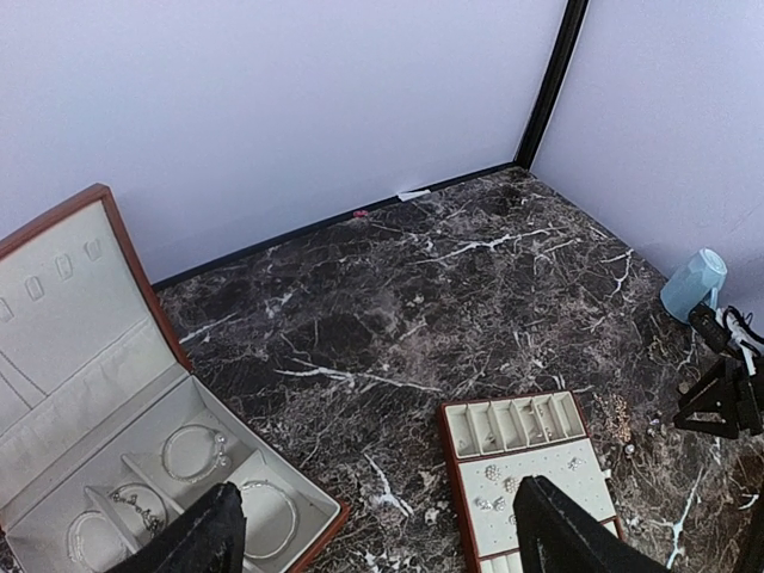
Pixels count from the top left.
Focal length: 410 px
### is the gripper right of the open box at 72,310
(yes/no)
Yes.

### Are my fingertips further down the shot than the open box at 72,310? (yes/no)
Yes.

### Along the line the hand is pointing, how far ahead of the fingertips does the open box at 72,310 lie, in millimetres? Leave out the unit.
143

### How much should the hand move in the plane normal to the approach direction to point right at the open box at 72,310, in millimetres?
213 to the left; 22 down

